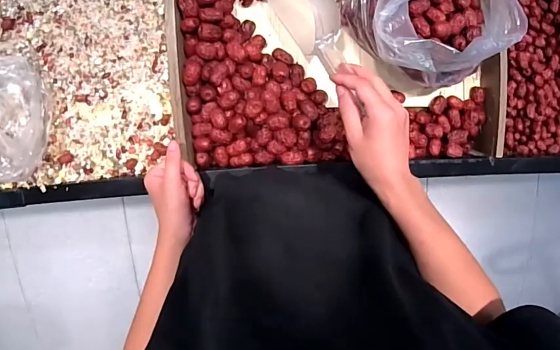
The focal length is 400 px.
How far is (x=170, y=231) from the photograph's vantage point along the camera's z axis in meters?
0.510

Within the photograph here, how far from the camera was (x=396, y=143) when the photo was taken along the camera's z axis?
17.18 inches

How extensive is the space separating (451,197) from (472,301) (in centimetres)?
119.4

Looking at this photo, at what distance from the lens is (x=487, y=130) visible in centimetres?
62.9

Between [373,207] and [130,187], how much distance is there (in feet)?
1.270

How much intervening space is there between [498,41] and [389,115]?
189 mm

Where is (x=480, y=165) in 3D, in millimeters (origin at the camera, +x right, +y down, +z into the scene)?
(336, -21, 616)

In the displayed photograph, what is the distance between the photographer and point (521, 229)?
157.5 cm

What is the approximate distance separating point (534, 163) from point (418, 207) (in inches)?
13.98

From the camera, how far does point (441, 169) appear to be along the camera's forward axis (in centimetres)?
61.3

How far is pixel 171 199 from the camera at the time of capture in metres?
0.511

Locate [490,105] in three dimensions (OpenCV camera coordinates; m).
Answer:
(0.351, -0.122, 0.601)

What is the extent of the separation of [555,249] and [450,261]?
1.691m

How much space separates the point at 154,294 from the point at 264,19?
0.431 m

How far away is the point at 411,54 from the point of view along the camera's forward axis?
17.18 inches

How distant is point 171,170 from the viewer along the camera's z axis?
517 mm

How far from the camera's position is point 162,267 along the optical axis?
497 mm

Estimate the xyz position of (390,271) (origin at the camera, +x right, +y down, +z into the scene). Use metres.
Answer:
(0.101, 0.086, 0.348)
